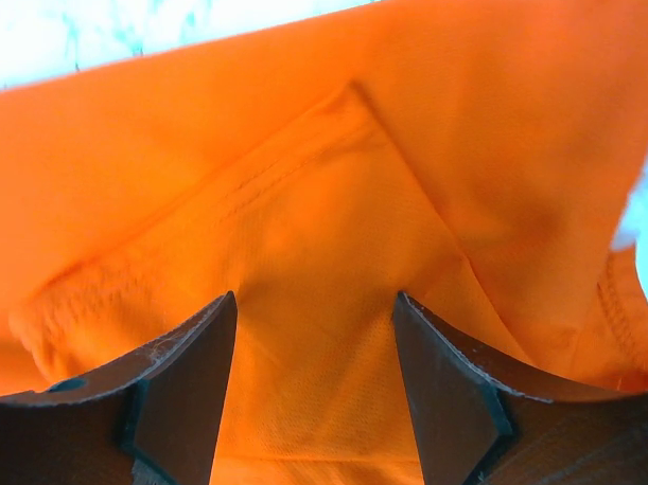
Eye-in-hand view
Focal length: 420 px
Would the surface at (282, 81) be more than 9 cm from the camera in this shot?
yes

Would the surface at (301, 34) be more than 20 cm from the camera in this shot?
no

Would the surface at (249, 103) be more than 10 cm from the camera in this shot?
yes

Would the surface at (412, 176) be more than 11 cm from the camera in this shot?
yes

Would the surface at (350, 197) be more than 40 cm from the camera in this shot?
no

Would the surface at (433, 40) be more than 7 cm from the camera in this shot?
yes

